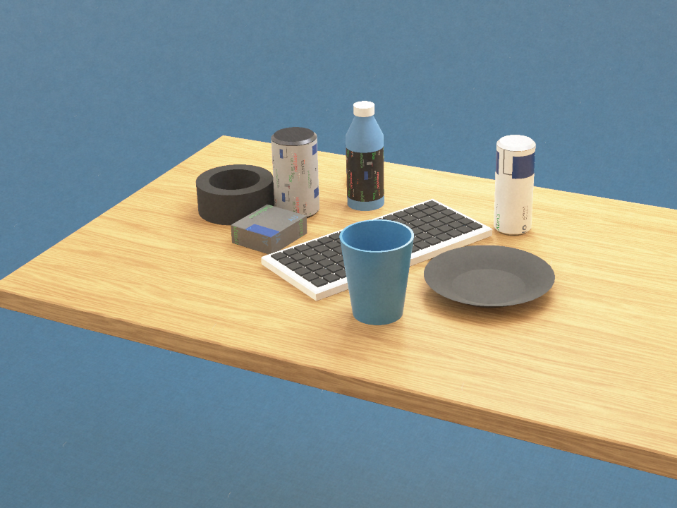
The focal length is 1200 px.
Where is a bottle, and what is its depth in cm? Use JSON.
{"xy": [364, 160], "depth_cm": 173.6}
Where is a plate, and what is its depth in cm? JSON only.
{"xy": [489, 276], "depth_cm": 157.3}
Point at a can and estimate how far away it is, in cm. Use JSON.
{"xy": [295, 170], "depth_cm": 171.2}
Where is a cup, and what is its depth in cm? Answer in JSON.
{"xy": [376, 269], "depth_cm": 142.9}
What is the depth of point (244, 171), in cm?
180.3
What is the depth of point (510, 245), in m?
1.658
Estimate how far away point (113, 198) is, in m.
3.314
